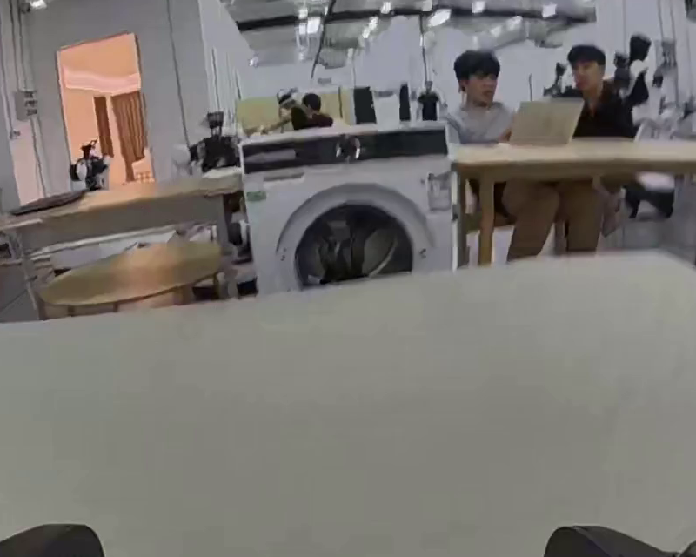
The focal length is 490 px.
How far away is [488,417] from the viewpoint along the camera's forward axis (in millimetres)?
487

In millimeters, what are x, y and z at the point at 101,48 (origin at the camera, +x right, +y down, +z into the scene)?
(-3255, -3137, 5661)

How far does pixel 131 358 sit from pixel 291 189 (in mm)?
753

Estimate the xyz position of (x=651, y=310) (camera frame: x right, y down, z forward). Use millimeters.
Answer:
(493, 46, 710)

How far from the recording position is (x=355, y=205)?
1389 mm

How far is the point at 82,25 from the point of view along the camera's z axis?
518.0cm

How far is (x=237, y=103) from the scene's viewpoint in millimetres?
7273

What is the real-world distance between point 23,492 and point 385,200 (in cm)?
115.9

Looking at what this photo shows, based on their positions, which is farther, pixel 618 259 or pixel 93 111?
pixel 93 111

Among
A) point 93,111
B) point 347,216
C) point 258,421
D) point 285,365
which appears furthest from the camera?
point 93,111

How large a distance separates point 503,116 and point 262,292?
1.580 m

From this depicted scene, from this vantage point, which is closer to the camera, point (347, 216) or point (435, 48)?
point (347, 216)

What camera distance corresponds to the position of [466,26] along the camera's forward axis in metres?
7.499

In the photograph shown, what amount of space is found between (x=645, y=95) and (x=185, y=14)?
5.170 m

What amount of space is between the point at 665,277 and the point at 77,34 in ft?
21.951

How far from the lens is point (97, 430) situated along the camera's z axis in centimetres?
50.4

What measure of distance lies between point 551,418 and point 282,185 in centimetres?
101.9

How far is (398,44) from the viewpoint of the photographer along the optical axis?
7.599 m

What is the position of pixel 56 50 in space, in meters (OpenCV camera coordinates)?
(-3.679, -2.973, 5.198)

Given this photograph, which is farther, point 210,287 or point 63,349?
point 210,287

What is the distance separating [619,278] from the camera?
860 mm

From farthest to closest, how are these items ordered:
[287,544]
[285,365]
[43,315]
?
[43,315] > [285,365] > [287,544]

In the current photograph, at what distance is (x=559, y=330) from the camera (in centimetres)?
67.3
